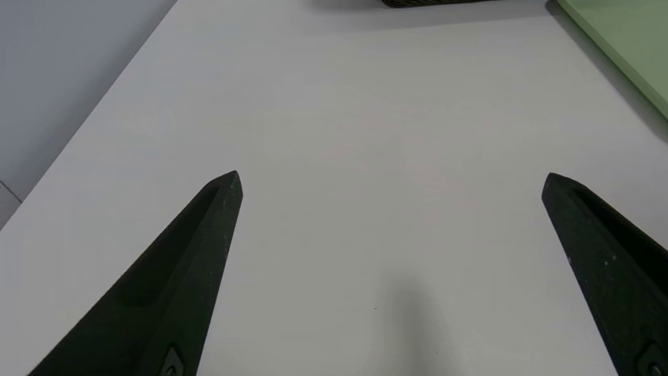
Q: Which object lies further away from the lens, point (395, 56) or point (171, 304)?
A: Point (395, 56).
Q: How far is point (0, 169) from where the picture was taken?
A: ~299 mm.
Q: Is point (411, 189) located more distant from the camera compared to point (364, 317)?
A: Yes.
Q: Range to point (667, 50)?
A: ~312 mm.
